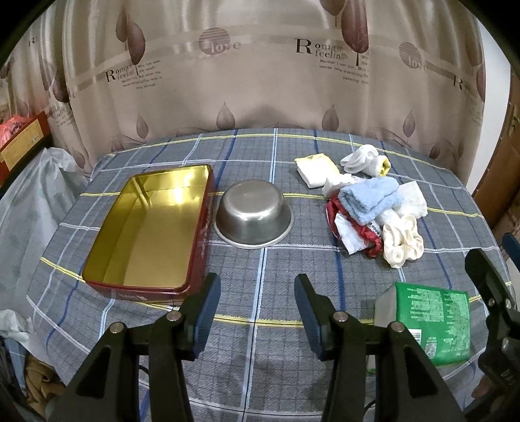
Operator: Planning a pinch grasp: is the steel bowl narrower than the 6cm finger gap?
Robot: No.
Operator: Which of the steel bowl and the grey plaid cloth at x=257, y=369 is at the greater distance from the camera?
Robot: The steel bowl.
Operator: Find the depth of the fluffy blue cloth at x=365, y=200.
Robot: 24.9cm.
